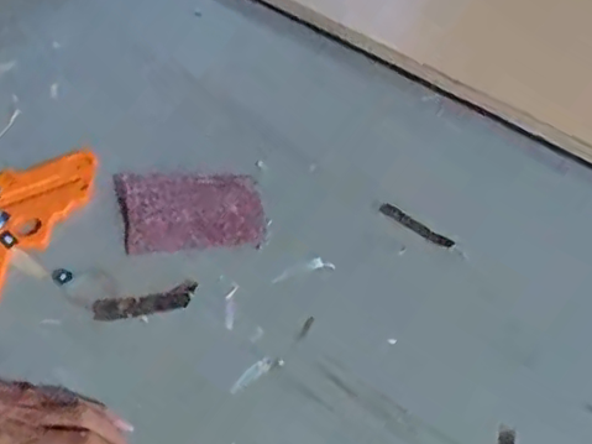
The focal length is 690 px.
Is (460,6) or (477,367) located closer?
(477,367)

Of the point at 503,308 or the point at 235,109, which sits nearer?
the point at 503,308

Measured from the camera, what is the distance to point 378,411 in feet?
1.716

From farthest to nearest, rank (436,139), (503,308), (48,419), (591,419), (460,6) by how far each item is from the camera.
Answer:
(460,6)
(436,139)
(503,308)
(591,419)
(48,419)

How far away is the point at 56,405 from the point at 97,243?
168mm

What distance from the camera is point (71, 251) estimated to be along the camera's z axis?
1.944ft

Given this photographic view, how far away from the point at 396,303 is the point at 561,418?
0.149m

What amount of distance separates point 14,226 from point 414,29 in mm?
707

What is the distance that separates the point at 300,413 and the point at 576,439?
19.9cm

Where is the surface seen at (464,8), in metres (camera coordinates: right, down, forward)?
(0.236, -0.302, 0.998)

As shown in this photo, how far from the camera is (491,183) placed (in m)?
0.681

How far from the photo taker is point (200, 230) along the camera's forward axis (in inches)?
23.95

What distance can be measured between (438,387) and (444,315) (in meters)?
0.065

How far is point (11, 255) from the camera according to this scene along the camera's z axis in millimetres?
576

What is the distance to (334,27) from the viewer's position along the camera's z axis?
0.807 meters

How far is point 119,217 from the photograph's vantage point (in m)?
0.618

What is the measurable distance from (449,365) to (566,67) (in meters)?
0.559

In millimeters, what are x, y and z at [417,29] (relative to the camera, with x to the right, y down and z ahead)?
(183, -292, 1067)

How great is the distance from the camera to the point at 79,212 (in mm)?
621

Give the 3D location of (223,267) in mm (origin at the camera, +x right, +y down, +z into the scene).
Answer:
(-63, 39, 590)

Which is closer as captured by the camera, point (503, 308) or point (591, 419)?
point (591, 419)

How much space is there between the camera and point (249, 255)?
23.77 inches

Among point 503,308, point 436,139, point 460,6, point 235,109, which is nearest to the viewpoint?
point 503,308
